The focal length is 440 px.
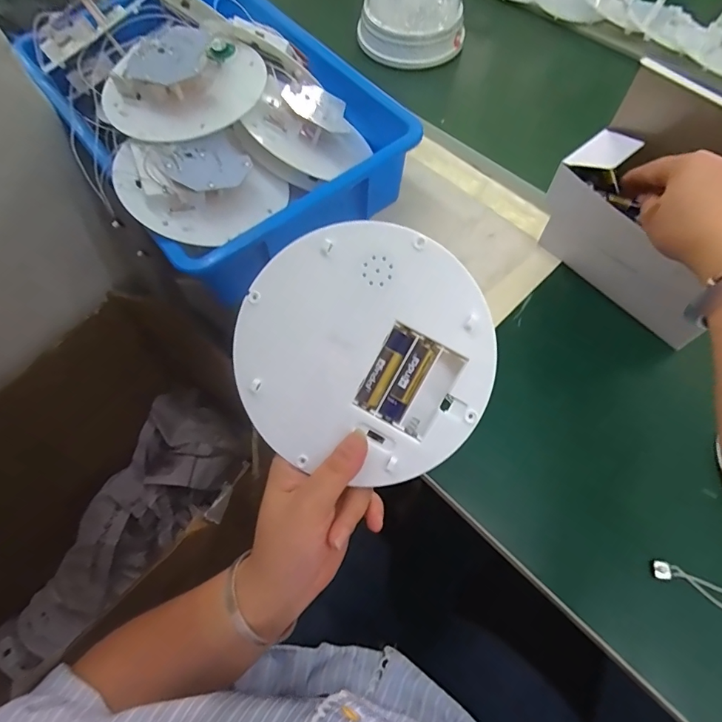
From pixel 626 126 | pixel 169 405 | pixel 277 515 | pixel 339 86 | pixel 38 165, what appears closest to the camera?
pixel 277 515

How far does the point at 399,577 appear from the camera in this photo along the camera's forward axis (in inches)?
22.68

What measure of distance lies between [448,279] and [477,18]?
24.71 inches

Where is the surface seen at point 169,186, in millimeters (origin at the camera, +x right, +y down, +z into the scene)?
(-162, -147, 372)

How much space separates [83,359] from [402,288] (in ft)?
1.753

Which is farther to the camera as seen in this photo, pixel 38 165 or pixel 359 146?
pixel 38 165

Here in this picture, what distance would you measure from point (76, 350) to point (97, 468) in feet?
0.709

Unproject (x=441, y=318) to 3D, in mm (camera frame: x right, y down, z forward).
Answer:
(46, -24, 250)

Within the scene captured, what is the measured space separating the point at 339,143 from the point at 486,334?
30.3cm

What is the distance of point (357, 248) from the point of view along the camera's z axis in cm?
25.4

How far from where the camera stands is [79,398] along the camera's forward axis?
0.613 m

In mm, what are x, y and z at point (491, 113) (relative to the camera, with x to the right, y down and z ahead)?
(174, -330, 586)

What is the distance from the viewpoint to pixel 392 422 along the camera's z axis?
263mm

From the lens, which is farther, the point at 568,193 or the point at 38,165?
the point at 38,165

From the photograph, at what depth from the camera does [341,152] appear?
45.3 centimetres

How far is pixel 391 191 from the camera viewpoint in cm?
48.2

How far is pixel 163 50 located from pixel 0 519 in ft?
2.061

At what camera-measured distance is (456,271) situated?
0.807ft

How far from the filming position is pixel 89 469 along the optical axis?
68.6 centimetres

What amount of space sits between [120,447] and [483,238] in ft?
2.125

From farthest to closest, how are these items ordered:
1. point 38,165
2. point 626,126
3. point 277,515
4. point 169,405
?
point 169,405 > point 38,165 > point 626,126 > point 277,515

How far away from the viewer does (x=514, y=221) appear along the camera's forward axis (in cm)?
49.5

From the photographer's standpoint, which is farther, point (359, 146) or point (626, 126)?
point (359, 146)
